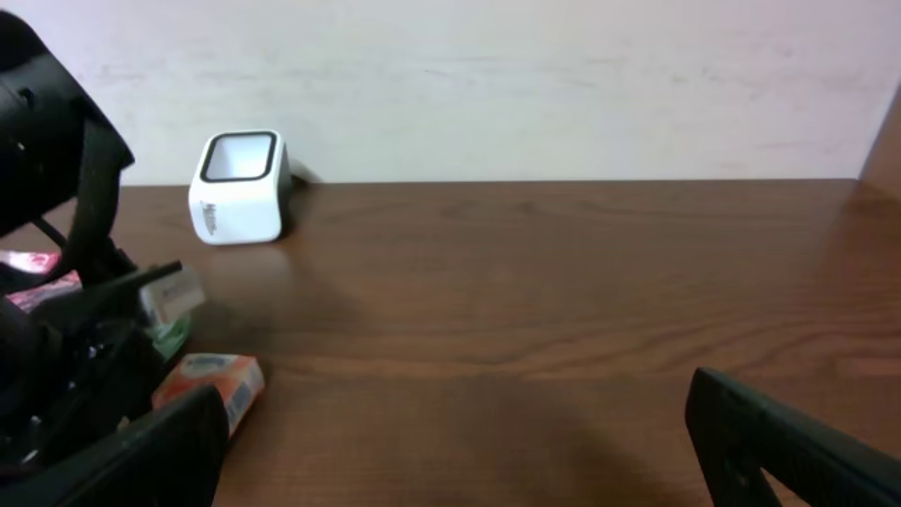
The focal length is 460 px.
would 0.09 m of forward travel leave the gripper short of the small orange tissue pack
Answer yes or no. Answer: yes
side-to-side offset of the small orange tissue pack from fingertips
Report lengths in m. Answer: About 0.145 m to the left, I think.
